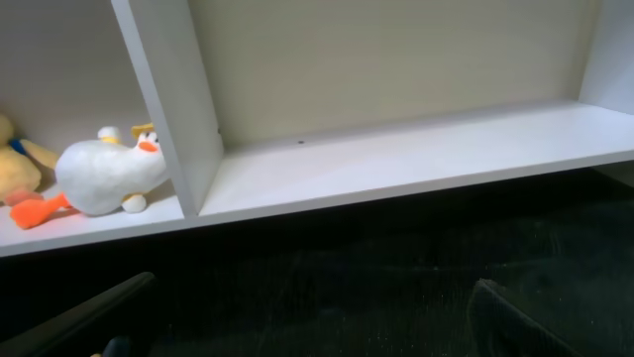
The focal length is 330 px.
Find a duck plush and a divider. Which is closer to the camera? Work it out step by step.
Duck plush: at (106, 172), depth ~ 29.8 cm
Divider: at (155, 20), depth ~ 26.4 cm
Compare the depths: 26.4 < 29.8
Closer to the camera: divider
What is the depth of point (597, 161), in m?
0.335
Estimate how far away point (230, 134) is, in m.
0.439
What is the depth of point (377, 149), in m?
0.392
